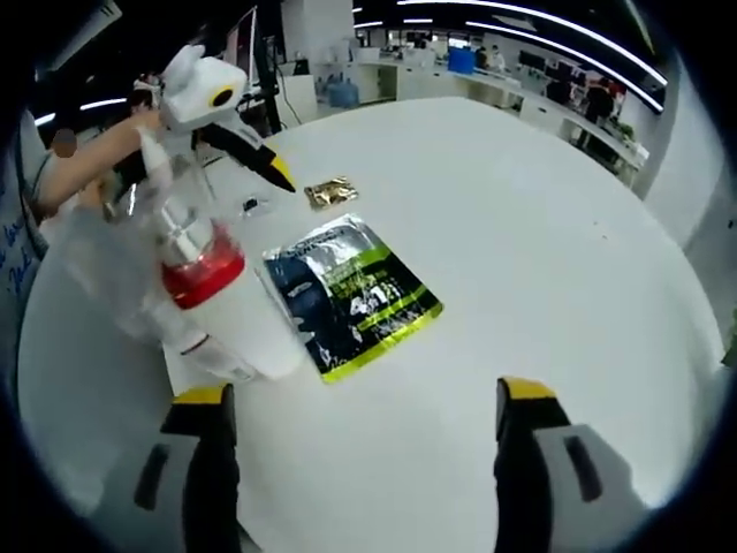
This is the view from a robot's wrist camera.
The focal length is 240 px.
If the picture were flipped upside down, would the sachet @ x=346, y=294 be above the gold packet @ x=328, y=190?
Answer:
yes
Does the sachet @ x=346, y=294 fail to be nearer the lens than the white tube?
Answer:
yes
